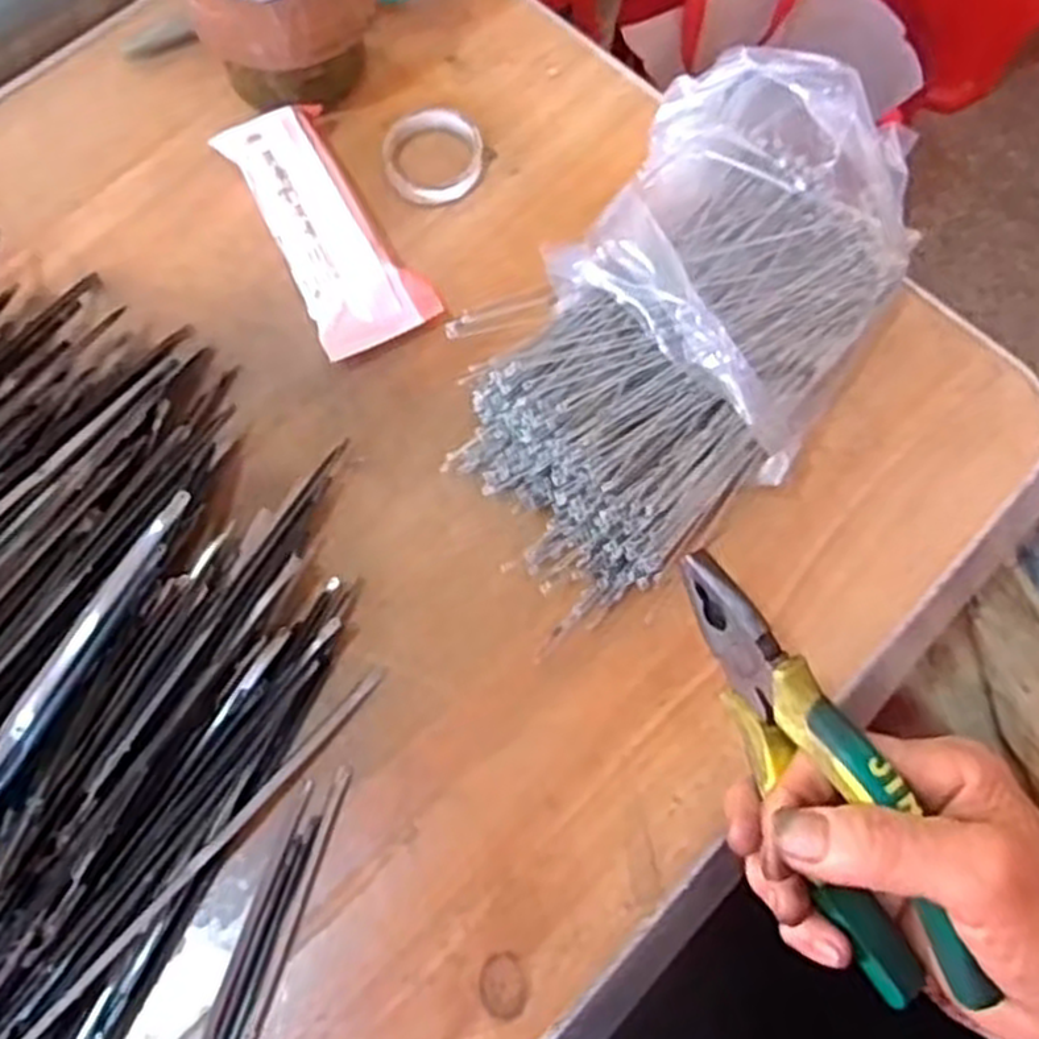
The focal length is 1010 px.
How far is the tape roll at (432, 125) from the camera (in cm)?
46.8
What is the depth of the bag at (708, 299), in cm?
40.8
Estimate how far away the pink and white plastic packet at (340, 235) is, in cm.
43.7
